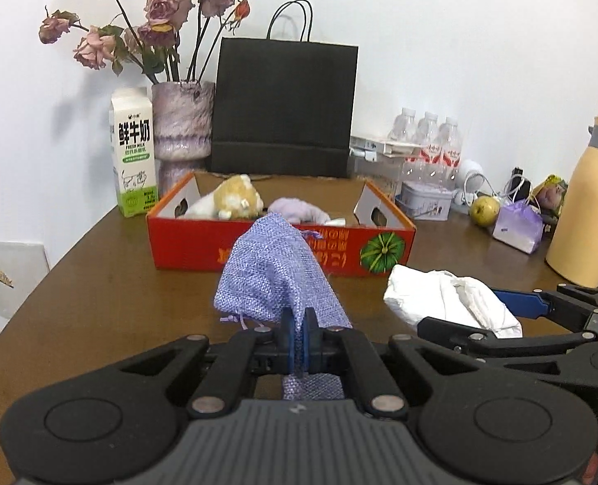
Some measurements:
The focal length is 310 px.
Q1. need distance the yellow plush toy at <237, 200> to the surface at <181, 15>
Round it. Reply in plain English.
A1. Looks like 32 cm.

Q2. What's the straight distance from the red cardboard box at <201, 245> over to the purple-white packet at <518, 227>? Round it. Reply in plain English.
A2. 58 cm

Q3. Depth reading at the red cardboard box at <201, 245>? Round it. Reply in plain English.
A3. 35 cm.

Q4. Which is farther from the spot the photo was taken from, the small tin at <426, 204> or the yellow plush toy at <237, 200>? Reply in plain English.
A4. It would be the small tin.

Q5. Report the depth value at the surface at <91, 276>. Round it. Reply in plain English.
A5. I'd say 33 cm.

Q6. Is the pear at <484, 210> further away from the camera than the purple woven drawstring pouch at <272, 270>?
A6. yep

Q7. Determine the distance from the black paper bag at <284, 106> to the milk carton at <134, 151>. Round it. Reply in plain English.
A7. About 28 cm apart.

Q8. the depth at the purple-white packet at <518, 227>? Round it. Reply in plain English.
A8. The depth is 50 cm.

